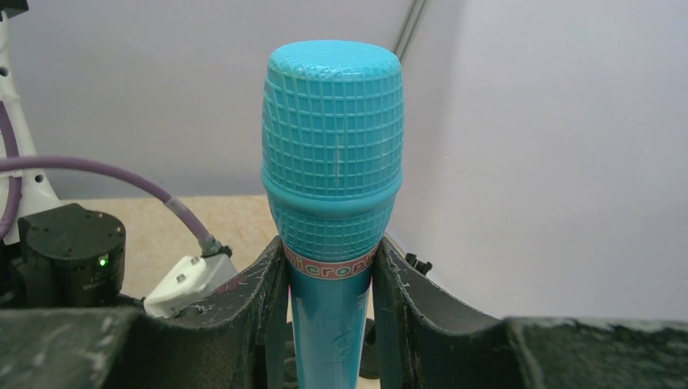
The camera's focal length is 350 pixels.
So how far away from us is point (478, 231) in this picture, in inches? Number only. 30.0
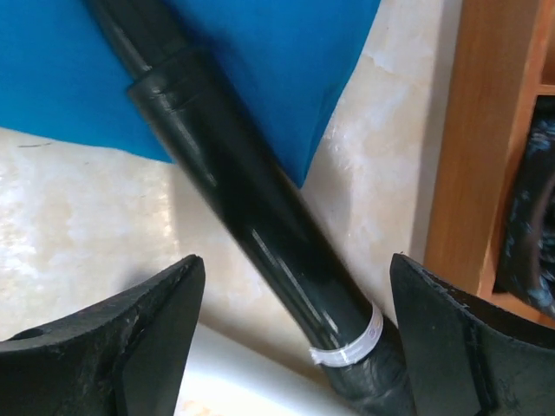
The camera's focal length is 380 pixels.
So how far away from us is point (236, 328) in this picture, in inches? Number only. 8.0
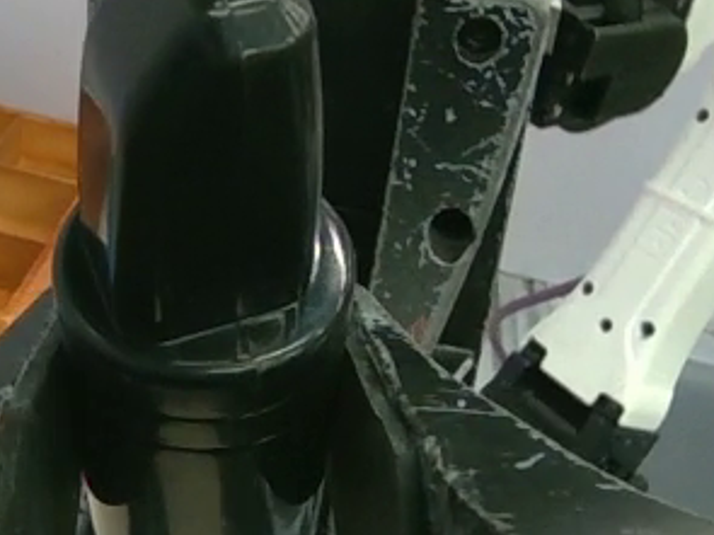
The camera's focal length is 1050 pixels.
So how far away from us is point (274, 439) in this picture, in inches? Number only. 4.7
